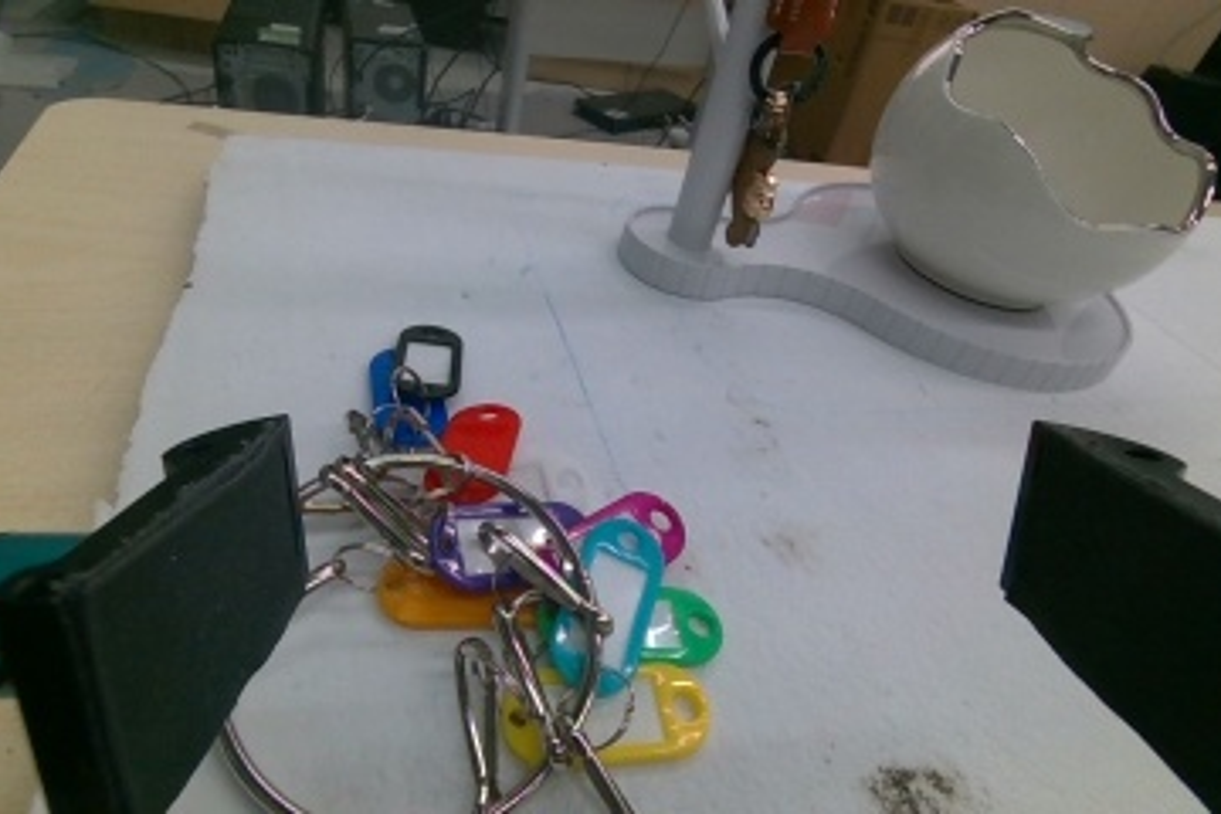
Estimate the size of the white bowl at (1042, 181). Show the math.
Real size ≈ 12.7 cm
Opposite edges: (918, 65), (1134, 281)
Size in pixels = √((1134 - 918)² + (281 - 65)²) = 305 px
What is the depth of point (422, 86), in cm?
155.3
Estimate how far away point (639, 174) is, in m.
0.409
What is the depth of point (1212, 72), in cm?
279.4
